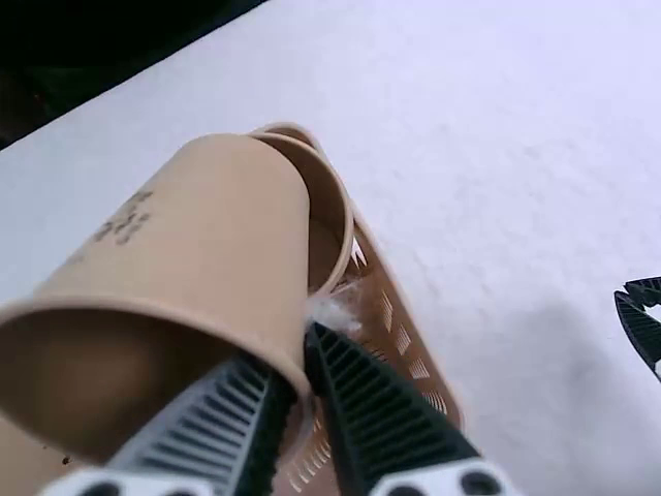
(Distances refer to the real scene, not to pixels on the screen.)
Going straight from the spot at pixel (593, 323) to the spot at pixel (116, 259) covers thirty centimetres.
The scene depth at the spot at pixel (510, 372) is thirty centimetres.
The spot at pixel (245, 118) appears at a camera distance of thirty-four centimetres.
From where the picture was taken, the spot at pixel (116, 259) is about ten centimetres away.
